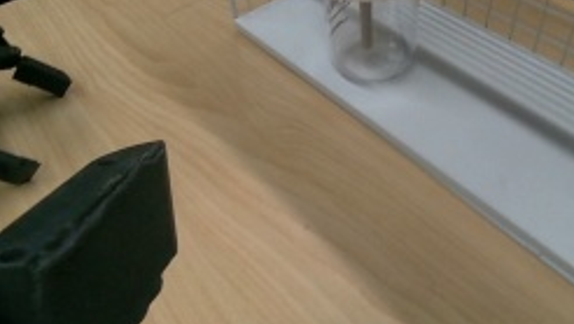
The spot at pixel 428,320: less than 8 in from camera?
no
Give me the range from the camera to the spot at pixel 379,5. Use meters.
0.332 m
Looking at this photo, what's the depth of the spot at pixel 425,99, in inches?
15.0 in
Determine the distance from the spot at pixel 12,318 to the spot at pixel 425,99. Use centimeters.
35.4 cm
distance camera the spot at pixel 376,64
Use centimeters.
37.7 cm
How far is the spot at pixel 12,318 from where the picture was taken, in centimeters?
6.1 cm
